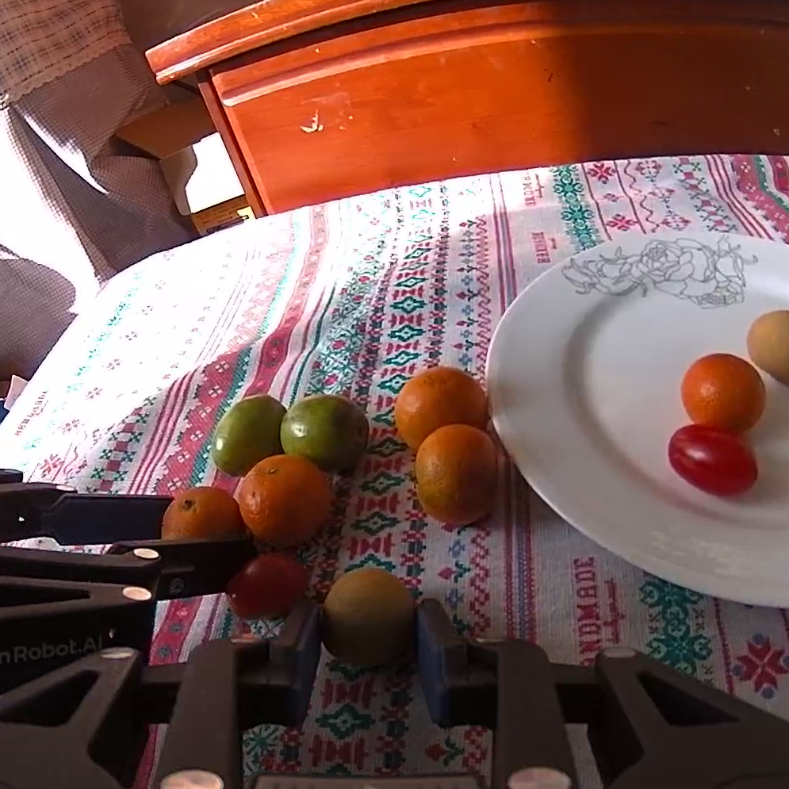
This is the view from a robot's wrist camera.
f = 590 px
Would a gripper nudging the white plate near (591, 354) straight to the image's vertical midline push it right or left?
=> Left
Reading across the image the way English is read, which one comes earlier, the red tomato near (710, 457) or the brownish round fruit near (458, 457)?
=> The brownish round fruit
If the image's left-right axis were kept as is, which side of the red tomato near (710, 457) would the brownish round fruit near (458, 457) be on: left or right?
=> Left
